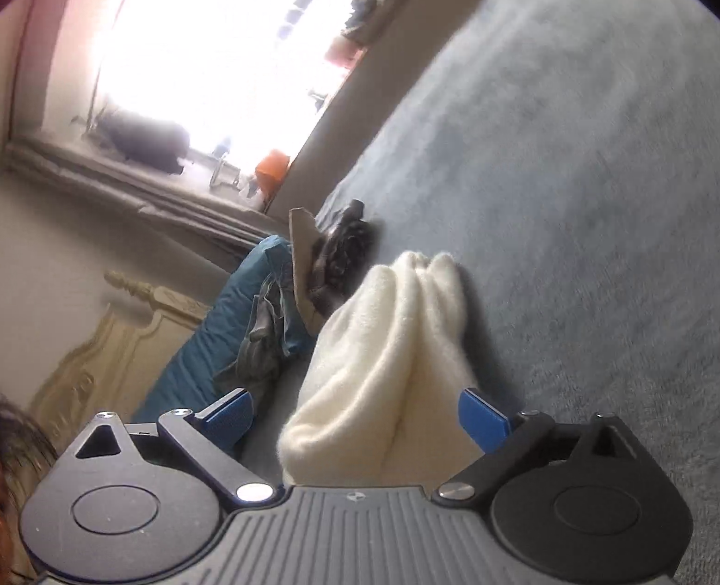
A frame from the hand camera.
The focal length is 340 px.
the surface at [83, 409] depth (from camera): 101.5 centimetres
the surface at [365, 50] distance from lens: 125.5 centimetres
the surface at [386, 187] depth estimate: 64.2 centimetres
proximity winner the surface at [287, 356] vs the surface at [587, 227]: The surface at [587, 227]
the surface at [154, 321] depth: 144.1 centimetres
depth to the surface at [565, 379]: 19.0 centimetres
